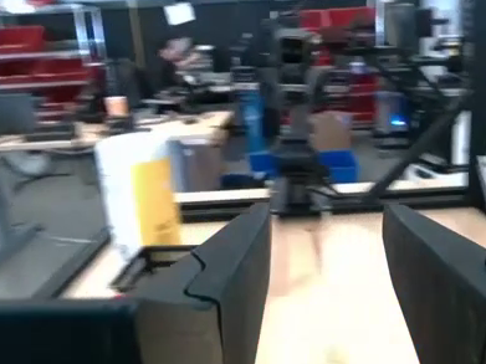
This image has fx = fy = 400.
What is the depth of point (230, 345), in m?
0.066
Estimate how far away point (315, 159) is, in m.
0.812
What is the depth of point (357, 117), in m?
4.580
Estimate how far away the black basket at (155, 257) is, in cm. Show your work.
Real size ≈ 11.2 cm
Edges: (110, 285), (176, 245)
Size in the image = √((176 − 110)² + (285 − 245)²) = 77 px
Distance = focal length × real size ÷ size in the image = 400 × 11.2 ÷ 77 = 58.2 cm
